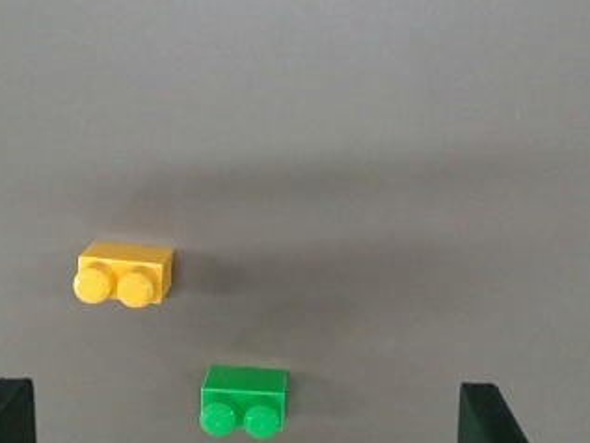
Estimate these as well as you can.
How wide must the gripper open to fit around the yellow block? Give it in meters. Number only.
0.065

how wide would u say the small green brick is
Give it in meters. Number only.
0.062

